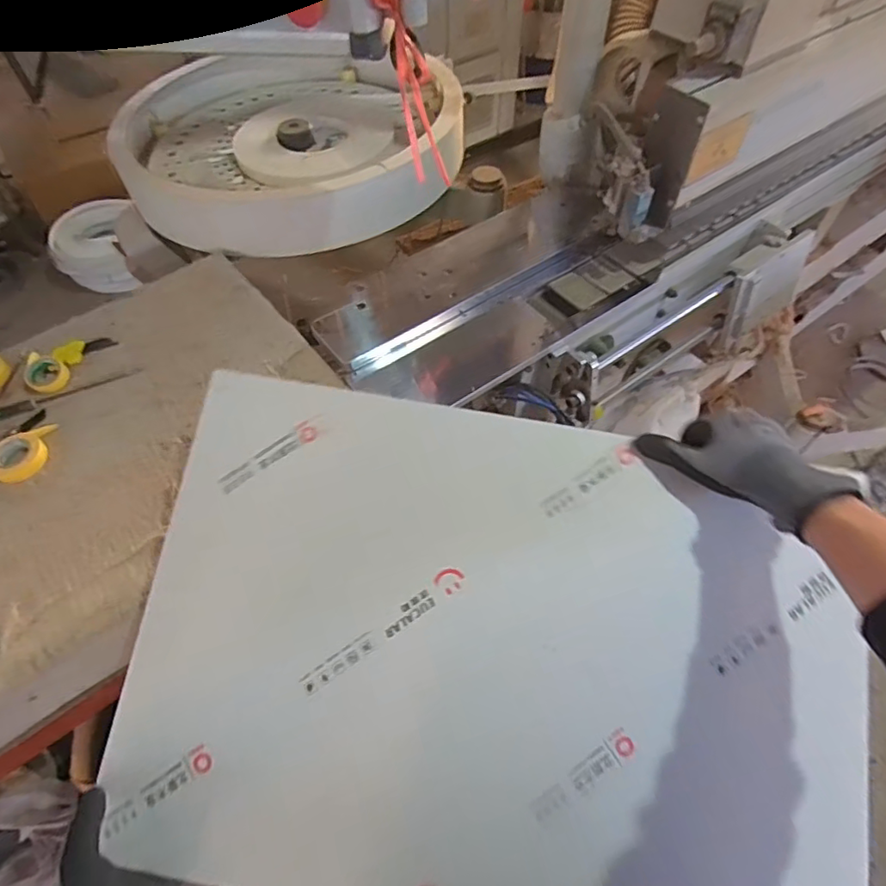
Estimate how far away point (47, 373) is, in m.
0.766
